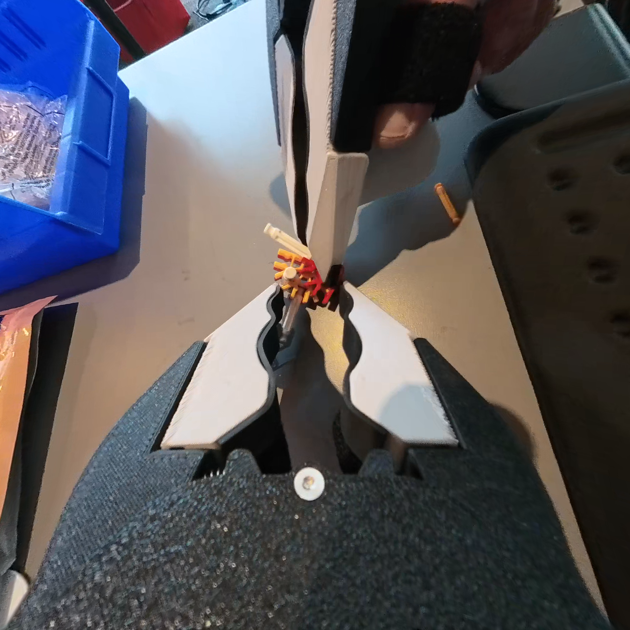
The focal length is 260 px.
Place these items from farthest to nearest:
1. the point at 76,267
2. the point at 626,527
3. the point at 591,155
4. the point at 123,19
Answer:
the point at 123,19
the point at 76,267
the point at 591,155
the point at 626,527

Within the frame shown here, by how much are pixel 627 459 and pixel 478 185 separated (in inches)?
4.96

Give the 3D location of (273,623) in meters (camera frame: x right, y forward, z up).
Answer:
(-0.006, 0.036, -0.043)

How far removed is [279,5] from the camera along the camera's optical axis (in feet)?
0.339

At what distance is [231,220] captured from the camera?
7.58 inches

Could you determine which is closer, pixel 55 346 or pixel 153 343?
pixel 153 343

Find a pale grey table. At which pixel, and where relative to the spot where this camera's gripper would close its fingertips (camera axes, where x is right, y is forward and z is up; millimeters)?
(211, 143), offset (-86, 66, 126)

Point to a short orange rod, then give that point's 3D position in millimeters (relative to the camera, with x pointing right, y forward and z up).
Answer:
(446, 204), at (72, 144, 60)

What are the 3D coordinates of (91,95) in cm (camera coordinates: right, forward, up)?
(-17.3, 20.5, 17.0)

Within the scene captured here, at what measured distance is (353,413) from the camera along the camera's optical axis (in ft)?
0.231

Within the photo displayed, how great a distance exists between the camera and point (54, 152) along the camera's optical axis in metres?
0.216

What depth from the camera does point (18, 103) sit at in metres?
0.221

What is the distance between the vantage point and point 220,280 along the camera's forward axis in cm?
18.3

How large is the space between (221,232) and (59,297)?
0.165 m

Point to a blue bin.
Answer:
(58,143)

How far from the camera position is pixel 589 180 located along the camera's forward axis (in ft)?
0.365

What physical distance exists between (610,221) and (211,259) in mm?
210

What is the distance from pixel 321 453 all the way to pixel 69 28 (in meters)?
0.391

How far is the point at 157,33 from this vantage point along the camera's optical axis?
1580mm

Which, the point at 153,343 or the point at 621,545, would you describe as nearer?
the point at 621,545
